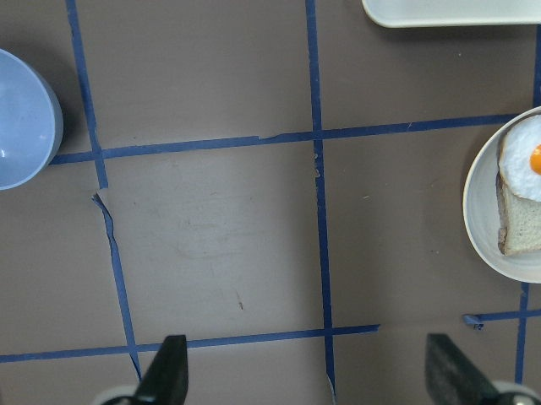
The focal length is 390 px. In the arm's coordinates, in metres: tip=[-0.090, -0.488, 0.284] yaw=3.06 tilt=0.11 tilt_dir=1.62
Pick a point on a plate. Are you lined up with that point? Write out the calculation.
Plate: at (479, 202)
Spot straight below the gripper: (280, 200)
Gap right in the picture ≈ 0.222 m
Gap up in the picture ≈ -0.002 m
Picture right, in the arm's axes = (cos(yaw), sin(yaw)) = (cos(3.06), sin(3.06)) = (-0.997, 0.082)
Picture up, in the arm's axes = (-sin(yaw), cos(yaw)) = (-0.082, -0.997)
Move = gap right · picture right + gap up · picture up = 0.222 · (-0.997, 0.082) + (-0.002) · (-0.082, -0.997) = (-0.221, 0.020) m
New position = tip + move = (-0.090, -0.488) + (-0.221, 0.020) = (-0.311, -0.468) m
Length of the move = √((-0.221)² + 0.020²) = 0.222 m
Lined up (within 0.02 m)? 0.222 ≥ 0.02, so no
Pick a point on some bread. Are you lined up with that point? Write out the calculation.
Bread: at (519, 236)
Spot straight below the gripper: (280, 200)
Gap right in the picture ≈ 0.267 m
Gap up in the picture ≈ -0.039 m
Picture right, in the arm's axes = (cos(yaw), sin(yaw)) = (cos(3.06), sin(3.06)) = (-0.997, 0.082)
Picture up, in the arm's axes = (-sin(yaw), cos(yaw)) = (-0.082, -0.997)
Move = gap right · picture right + gap up · picture up = 0.267 · (-0.997, 0.082) + (-0.039) · (-0.082, -0.997) = (-0.263, 0.061) m
New position = tip + move = (-0.090, -0.488) + (-0.263, 0.061) = (-0.353, -0.427) m
Length of the move = √((-0.263)² + 0.061²) = 0.270 m
Lined up (within 0.02 m)? 0.270 ≥ 0.02, so no
